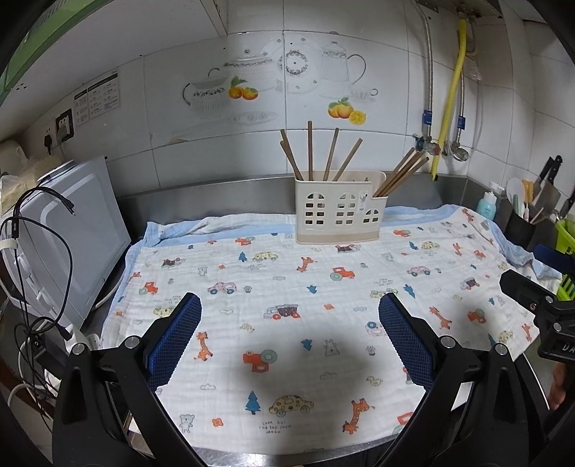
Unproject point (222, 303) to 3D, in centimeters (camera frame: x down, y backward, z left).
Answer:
(11.7, -33.9, 11.1)

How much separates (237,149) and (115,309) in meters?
0.433

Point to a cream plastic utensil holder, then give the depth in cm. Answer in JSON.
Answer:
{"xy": [340, 211], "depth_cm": 43.3}

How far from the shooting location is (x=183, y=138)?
44.4 centimetres

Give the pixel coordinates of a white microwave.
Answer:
(61, 233)

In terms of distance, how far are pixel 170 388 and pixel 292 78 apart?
0.608 meters

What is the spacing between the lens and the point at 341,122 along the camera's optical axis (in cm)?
48.0

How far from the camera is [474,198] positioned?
1.822 feet

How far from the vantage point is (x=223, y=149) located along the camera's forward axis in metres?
0.478

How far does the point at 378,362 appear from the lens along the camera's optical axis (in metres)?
0.244

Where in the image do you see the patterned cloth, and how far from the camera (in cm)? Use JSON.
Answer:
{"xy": [287, 280], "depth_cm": 38.4}

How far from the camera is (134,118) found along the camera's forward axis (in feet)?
1.262

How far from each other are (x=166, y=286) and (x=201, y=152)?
12.28 inches

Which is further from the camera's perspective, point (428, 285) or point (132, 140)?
point (132, 140)

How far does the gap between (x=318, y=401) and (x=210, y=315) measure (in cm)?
20.7

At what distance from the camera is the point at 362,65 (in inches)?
15.78

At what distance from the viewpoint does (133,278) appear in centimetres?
37.6

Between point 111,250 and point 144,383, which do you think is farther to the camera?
point 111,250

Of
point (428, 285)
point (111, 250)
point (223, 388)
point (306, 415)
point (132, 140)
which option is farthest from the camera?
point (132, 140)

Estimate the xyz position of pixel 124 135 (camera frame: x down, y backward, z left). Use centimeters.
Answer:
(-24.2, -40.1, 41.5)
